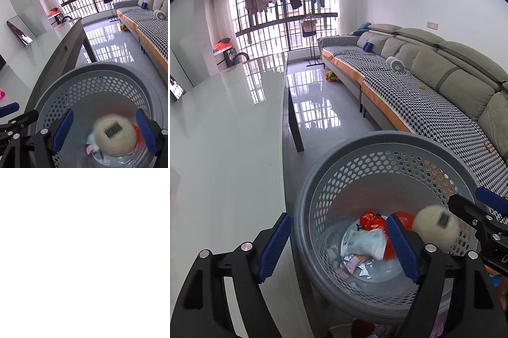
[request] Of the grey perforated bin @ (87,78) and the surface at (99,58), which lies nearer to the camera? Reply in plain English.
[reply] The grey perforated bin @ (87,78), it seems.
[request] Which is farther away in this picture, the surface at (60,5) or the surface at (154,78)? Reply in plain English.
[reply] The surface at (60,5), I'd say.
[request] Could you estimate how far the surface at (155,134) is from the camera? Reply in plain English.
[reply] The camera is 0.06 meters from the surface at (155,134).
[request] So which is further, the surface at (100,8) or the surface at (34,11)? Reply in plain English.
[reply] The surface at (100,8) is the more distant one.
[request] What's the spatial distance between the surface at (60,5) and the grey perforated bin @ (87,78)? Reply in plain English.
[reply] Roughly 4.01 meters in a straight line.
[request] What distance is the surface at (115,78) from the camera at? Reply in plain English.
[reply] About 0.23 meters from the camera.
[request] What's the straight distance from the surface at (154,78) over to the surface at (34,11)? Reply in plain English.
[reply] About 2.68 meters apart.
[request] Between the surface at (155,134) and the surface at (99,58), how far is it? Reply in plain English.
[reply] Straight line: 1.58 meters.
